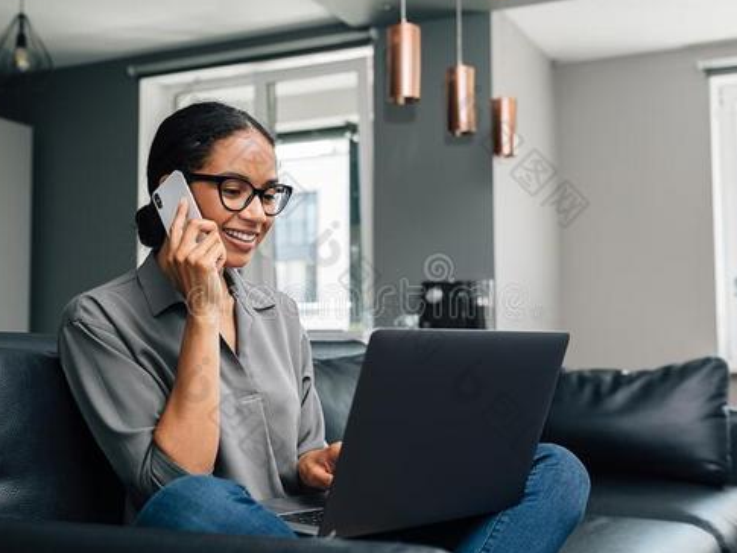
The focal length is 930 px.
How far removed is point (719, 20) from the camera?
4.62 m

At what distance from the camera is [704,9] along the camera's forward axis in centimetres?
447

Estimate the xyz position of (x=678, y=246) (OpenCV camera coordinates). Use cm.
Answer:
(169, -16, 504)

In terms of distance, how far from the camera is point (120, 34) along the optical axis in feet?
16.9

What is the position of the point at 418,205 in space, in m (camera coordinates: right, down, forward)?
(0.25, -0.35, 4.58)

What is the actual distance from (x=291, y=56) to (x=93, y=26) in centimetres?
107

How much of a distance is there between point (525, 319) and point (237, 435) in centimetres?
362

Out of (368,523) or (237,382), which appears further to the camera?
(237,382)

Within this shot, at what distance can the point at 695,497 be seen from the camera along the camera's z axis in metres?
2.28

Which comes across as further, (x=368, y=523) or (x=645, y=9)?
(x=645, y=9)

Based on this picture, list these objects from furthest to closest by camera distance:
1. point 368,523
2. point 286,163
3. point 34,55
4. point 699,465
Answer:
point 286,163
point 34,55
point 699,465
point 368,523

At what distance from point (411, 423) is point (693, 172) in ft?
14.4

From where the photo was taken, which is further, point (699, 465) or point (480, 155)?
point (480, 155)

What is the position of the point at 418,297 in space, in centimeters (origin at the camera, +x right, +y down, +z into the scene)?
(24, 10, 447)

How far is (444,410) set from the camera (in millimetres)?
1083

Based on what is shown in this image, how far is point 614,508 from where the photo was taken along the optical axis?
2204 mm

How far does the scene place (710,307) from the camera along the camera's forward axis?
4942 mm

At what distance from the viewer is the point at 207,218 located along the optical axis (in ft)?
4.70

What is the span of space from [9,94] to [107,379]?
5.32 metres

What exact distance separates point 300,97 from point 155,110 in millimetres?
946

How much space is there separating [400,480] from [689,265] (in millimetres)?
4286

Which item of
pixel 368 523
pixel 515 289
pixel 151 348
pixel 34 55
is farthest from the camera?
pixel 515 289

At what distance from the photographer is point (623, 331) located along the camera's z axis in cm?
511
